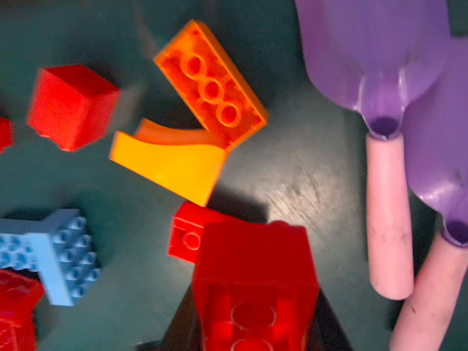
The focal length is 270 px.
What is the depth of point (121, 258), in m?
0.227
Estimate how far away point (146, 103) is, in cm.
18.3
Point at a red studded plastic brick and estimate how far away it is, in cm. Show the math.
Location: (72, 106)
Opposite edges: (57, 144), (85, 67)
Size in pixels = √((85 - 57)² + (144 - 67)²) = 82 px
Actual size ≈ 5.1 cm
Distance = focal length × actual size / size in pixels = 270 × 5.1 / 82 = 16.8 cm
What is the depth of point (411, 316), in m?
0.167
